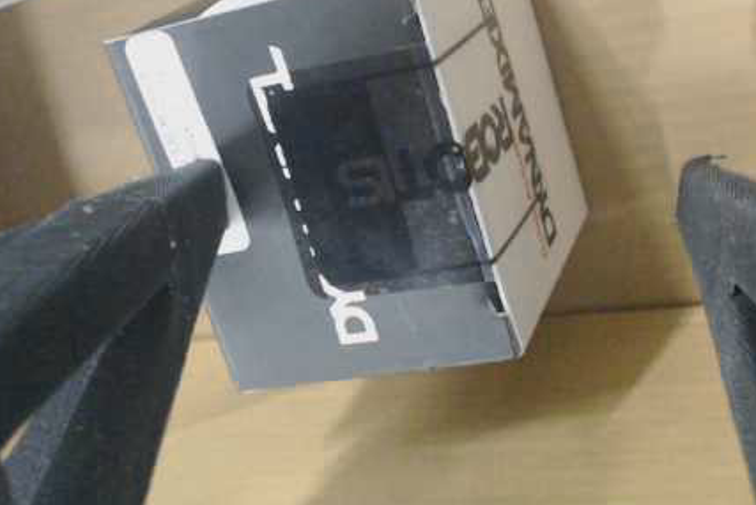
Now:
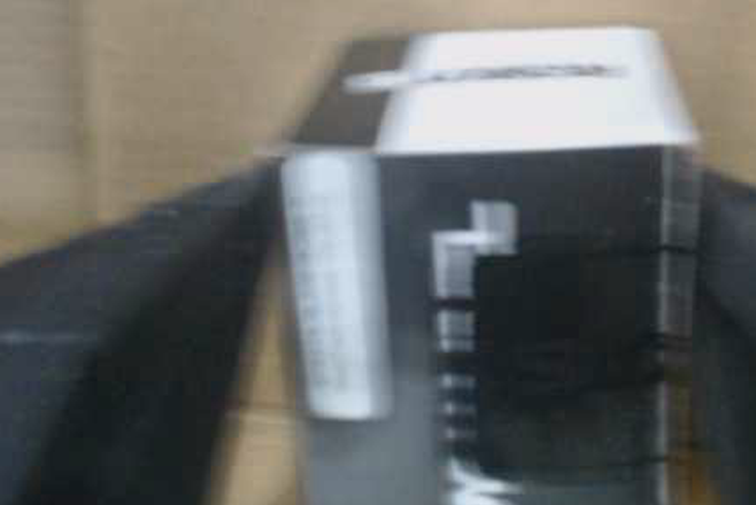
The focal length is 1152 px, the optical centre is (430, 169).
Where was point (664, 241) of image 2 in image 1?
moved
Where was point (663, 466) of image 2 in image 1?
moved
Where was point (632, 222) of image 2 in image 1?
moved
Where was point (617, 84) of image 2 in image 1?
moved
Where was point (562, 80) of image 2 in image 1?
moved
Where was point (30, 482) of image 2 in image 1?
on the gripper
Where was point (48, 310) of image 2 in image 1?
on the gripper
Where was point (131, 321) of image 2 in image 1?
on the gripper
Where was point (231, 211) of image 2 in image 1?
on the gripper
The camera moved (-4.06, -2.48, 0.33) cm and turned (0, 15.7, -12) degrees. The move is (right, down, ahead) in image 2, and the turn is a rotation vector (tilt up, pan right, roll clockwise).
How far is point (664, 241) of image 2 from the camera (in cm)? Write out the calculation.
In image 1: it moved, so can't triangulate
Estimated depth ≈ 12.5 cm
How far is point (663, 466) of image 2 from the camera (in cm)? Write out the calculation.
In image 1: it moved, so can't triangulate
Estimated depth ≈ 13.6 cm
